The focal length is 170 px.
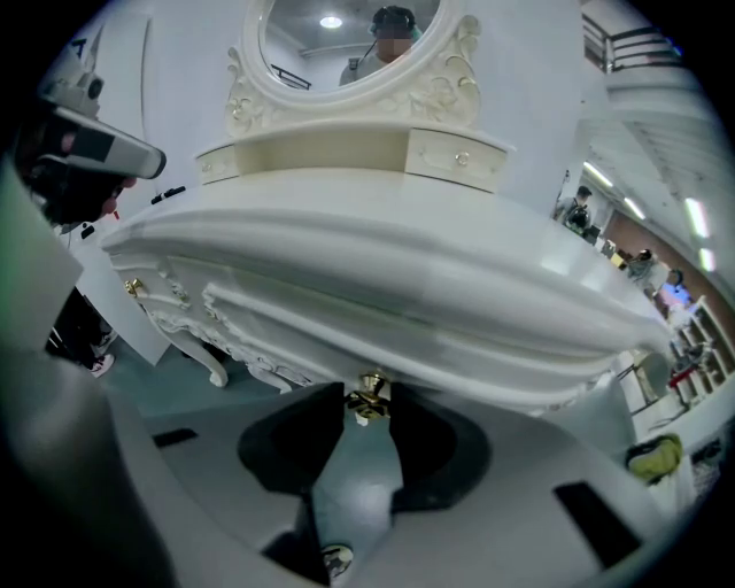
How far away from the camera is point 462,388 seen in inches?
2.66

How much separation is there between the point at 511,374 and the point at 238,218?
0.449ft

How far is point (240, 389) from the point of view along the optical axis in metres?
0.604

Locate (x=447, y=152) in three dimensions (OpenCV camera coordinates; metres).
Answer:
(0.126, -0.231, 0.214)

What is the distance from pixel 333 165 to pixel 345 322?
16.34 inches

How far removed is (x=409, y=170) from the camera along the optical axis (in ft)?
0.838

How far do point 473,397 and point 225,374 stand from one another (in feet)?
3.018

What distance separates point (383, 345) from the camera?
79 millimetres

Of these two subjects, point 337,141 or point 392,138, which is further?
point 337,141

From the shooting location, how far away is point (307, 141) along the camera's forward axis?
1.000ft

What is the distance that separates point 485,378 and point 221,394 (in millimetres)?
959

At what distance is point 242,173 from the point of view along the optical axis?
31.1 centimetres

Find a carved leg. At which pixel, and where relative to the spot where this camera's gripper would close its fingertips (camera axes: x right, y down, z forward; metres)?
(213, 366), offset (-0.620, 0.230, 0.428)

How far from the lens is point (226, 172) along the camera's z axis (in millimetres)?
294

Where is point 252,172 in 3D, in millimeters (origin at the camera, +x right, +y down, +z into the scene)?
(-293, -315, 334)

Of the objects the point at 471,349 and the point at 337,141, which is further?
the point at 337,141

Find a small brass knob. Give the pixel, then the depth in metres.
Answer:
(370, 403), 0.098 metres

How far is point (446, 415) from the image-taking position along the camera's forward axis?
5.8 centimetres
